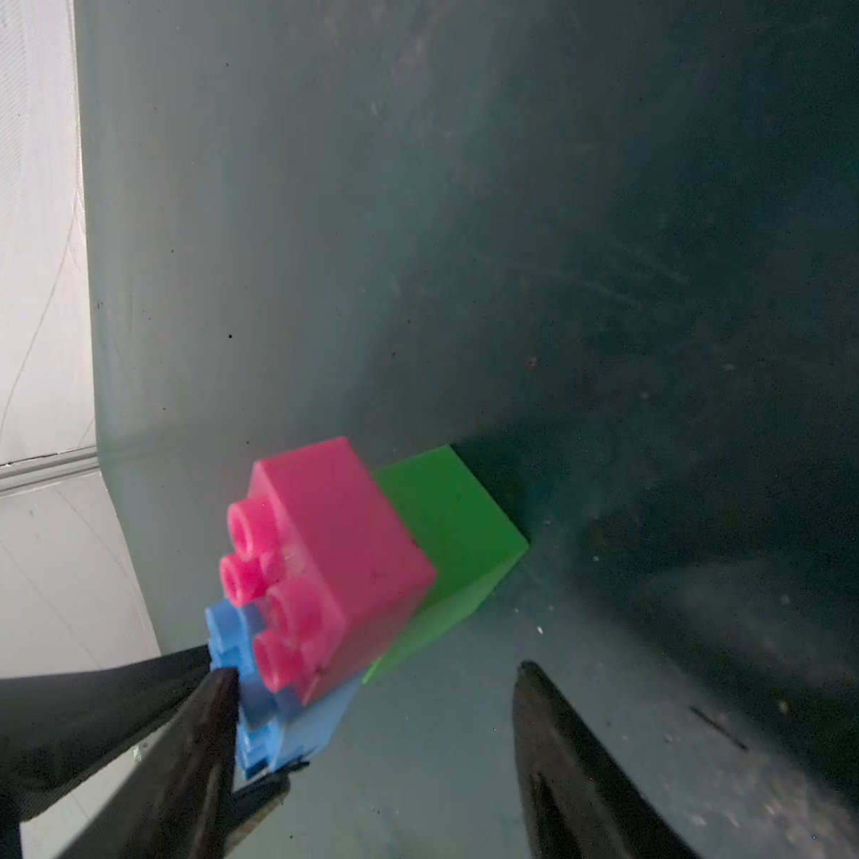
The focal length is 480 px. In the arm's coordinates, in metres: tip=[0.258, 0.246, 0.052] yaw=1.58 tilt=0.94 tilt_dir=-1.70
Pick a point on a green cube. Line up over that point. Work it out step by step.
Green cube: pixel (454, 535)
Spot straight below the gripper: (515, 598)
Offset right in the image ≈ -0.008 m
Offset up in the image ≈ 0.019 m
Image right, in the arm's axes = (cos(yaw), sin(yaw)) = (cos(1.58), sin(1.58)) = (-0.009, 1.000)
Image up, in the arm's axes = (-sin(yaw), cos(yaw)) = (-1.000, -0.009)
Move = offset right × image right + offset up × image up = -0.008 × (-0.009, 1.000) + 0.019 × (-1.000, -0.009) = (-0.019, -0.008) m
New position = tip + move = (0.258, 0.246) + (-0.019, -0.008) = (0.239, 0.238) m
Distance to move = √((-0.019)² + (-0.008)²) = 0.021 m
Lined up before the move (within 0.02 m)? 0.021 ≥ 0.02, so no
